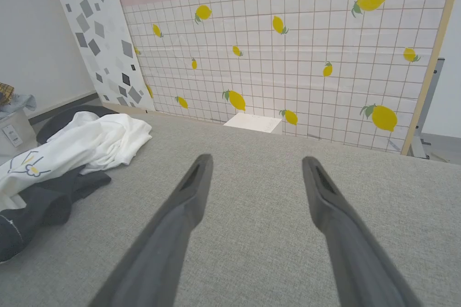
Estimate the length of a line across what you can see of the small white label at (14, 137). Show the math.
Actual span ~ 11.4 cm
Opposite edges: (6, 126), (19, 144)
Span in the image = sqrt((19 - 6)**2 + (144 - 126)**2) = 22 px
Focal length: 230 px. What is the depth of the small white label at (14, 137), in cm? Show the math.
Depth = focal length * actual span / span in the image = 230 * 11.4 / 22 = 119.2 cm
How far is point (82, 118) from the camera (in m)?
0.415
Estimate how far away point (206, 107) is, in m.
1.157
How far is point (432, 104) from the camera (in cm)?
84.4
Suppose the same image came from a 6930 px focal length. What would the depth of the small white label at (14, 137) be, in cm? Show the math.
Depth = focal length * actual span / span in the image = 6930 * 11.4 / 22 = 3591.0 cm
